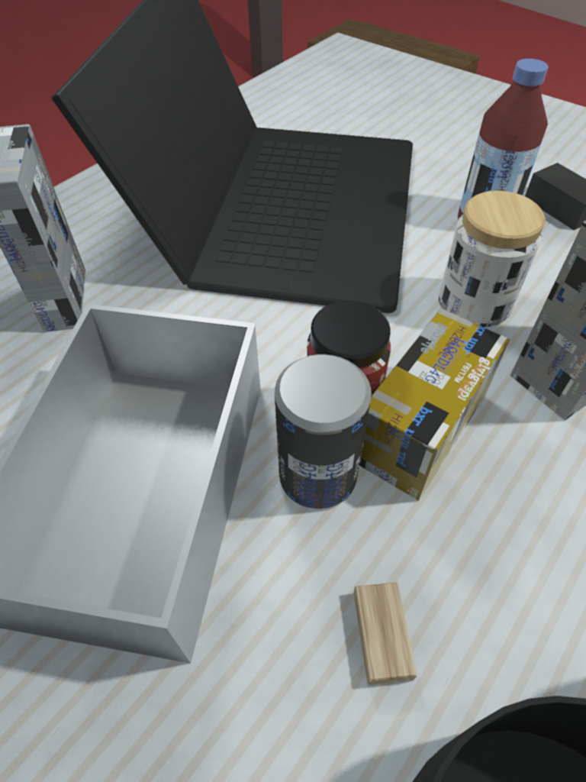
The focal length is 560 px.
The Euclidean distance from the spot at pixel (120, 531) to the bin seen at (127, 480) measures 46 millimetres.
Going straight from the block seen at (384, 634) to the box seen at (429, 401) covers 168 millimetres.
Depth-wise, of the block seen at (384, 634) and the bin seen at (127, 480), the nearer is the block.
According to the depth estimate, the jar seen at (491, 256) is 503 millimetres from the camera.
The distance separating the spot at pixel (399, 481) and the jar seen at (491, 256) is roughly 220 millimetres.
